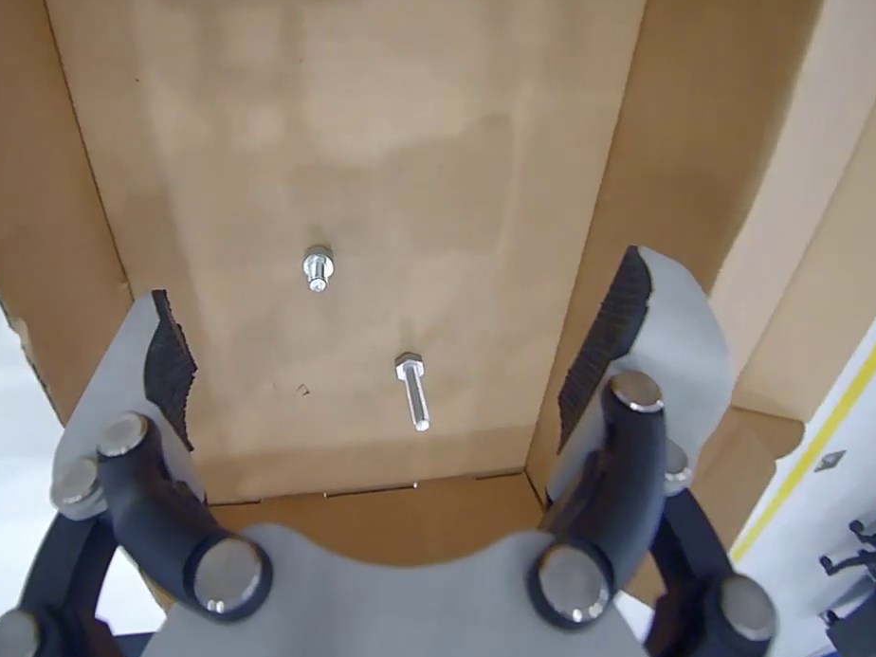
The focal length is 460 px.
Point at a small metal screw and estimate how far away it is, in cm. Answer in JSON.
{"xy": [410, 366], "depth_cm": 22.6}
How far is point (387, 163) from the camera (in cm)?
17.9
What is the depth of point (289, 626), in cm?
5.3
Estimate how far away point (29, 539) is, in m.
0.27
